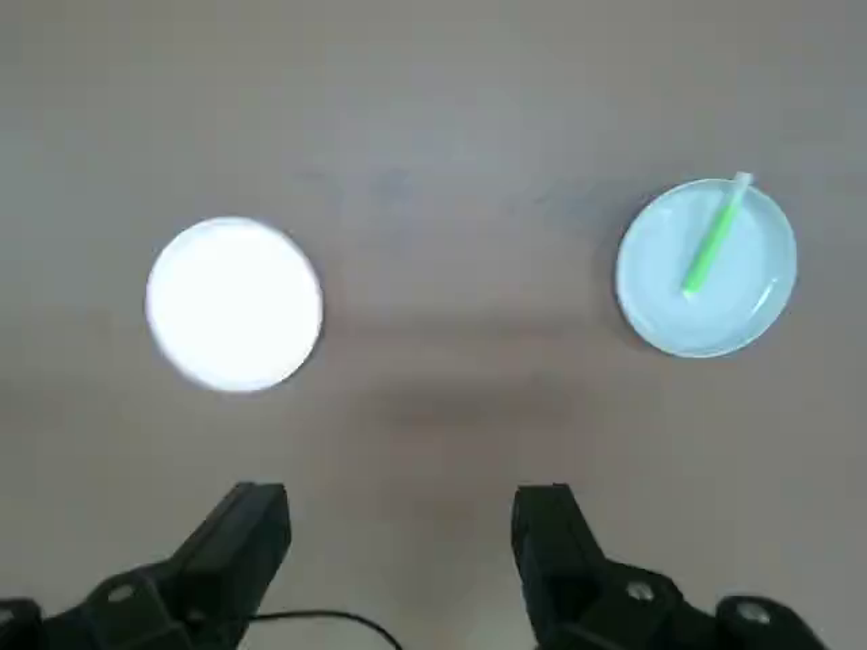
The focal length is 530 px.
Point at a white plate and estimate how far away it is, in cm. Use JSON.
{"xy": [745, 294], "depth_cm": 55.8}
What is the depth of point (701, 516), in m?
0.605
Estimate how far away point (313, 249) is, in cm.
56.0
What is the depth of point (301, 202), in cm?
55.2
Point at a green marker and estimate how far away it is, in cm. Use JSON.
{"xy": [718, 230], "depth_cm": 53.7}
